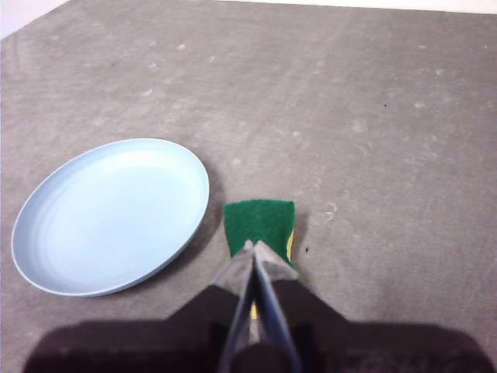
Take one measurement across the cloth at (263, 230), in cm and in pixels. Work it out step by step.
True span ≈ 6.1 cm
Endpoints: (224, 227), (292, 233)
Span in pixels = √((292 − 224)² + (233 − 227)²) = 68 px
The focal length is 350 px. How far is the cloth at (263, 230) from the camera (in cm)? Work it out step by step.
Depth = focal length × true span / span in pixels = 350 × 6.1 / 68 = 31.4 cm
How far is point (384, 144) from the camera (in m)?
0.40
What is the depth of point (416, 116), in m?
0.43
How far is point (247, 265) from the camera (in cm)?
11.0
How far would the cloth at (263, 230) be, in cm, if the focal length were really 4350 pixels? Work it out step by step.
Depth = focal length × true span / span in pixels = 4350 × 6.1 / 68 = 390.2 cm
